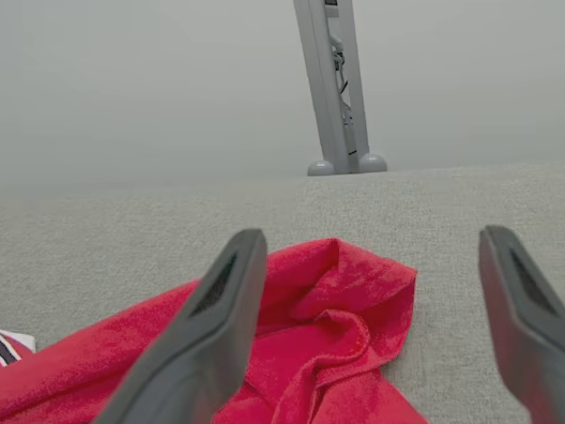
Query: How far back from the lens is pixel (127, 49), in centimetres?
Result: 71.2 centimetres
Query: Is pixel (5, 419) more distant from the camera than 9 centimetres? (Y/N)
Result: Y
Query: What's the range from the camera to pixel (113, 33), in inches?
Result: 27.7 inches
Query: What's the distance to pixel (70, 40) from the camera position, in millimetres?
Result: 723 millimetres
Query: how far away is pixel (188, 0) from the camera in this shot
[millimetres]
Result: 660 millimetres
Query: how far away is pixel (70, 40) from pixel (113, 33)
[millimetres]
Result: 63 millimetres
